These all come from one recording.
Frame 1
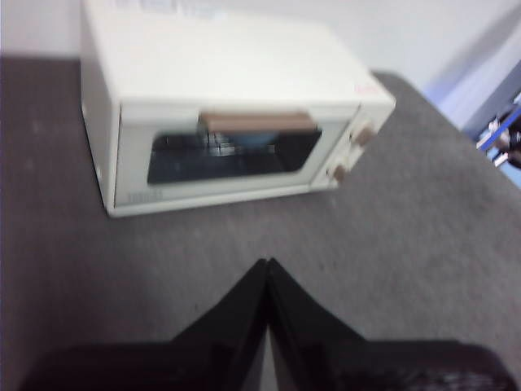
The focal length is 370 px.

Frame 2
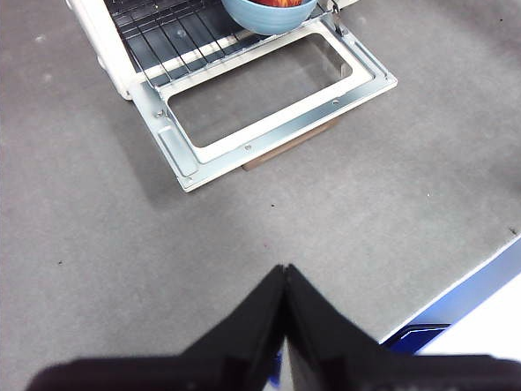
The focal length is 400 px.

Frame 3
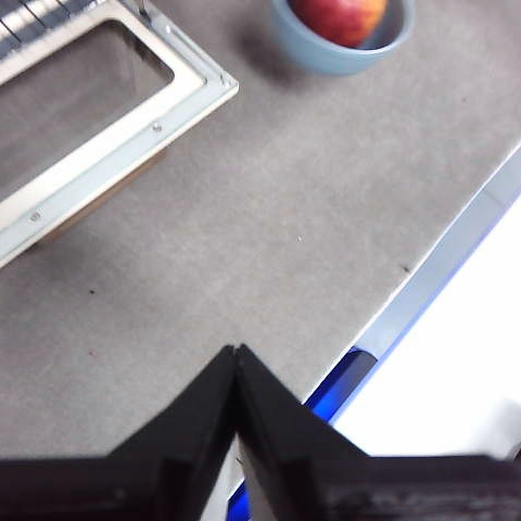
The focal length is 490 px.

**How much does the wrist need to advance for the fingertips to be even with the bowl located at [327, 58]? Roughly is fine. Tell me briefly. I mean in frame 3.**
Roughly 352mm ahead of the tips.

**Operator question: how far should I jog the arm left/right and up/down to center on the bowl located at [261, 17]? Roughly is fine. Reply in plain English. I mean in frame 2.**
27mm to the left and 100mm up to line up with the bowl located at [261, 17].

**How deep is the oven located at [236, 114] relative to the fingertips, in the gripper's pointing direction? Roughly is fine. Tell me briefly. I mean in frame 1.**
Looks like 289mm.

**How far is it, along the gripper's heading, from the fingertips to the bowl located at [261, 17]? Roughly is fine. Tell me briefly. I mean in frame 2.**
Looks like 383mm.

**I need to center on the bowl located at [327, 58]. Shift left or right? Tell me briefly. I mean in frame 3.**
Right, I think.

